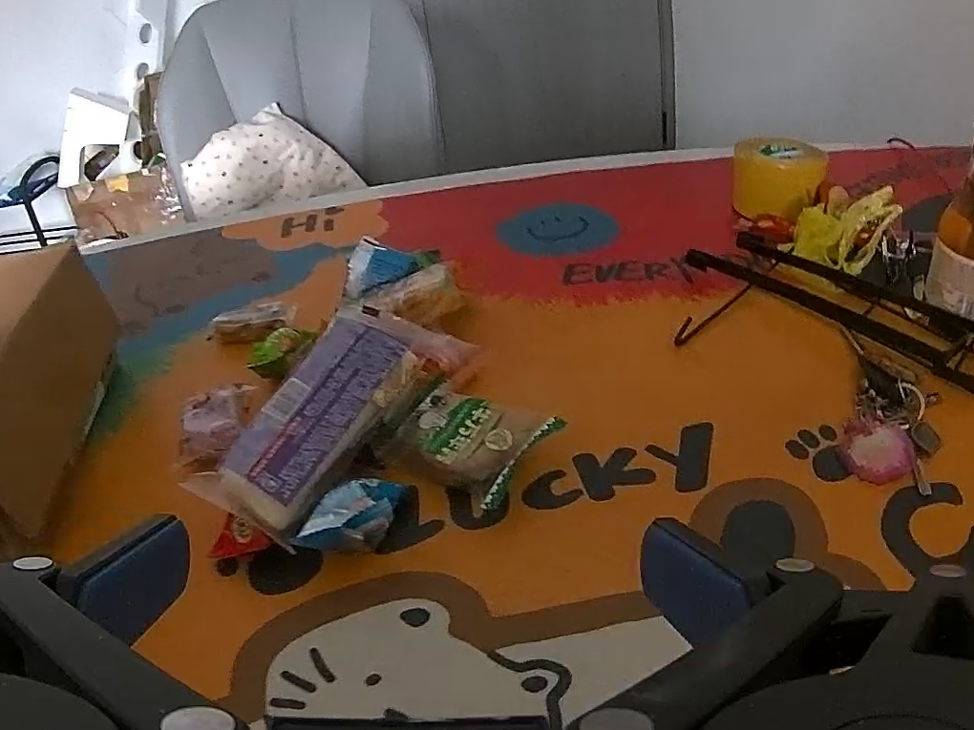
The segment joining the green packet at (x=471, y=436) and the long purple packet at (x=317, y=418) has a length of 0.07 m.
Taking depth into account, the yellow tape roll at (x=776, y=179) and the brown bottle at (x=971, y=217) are 0.17 m apart.
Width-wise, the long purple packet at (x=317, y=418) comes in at 0.05 m.
